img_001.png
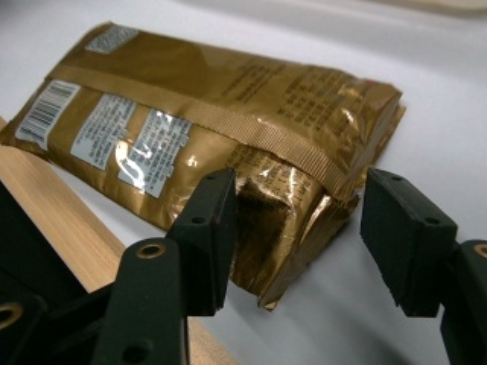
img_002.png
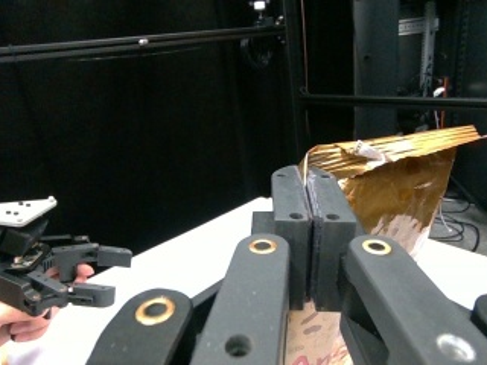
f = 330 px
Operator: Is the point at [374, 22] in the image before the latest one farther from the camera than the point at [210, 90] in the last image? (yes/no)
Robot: No
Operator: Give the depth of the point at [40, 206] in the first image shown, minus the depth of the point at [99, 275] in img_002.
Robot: -39.2 centimetres
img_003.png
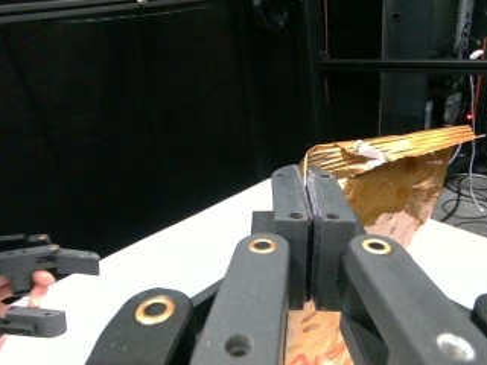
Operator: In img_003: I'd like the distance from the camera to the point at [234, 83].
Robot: 127.6 centimetres
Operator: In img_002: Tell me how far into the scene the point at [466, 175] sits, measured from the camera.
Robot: 161.7 centimetres
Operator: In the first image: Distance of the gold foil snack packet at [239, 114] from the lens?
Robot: 12.2 centimetres
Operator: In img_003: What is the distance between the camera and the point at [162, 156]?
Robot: 122.7 centimetres
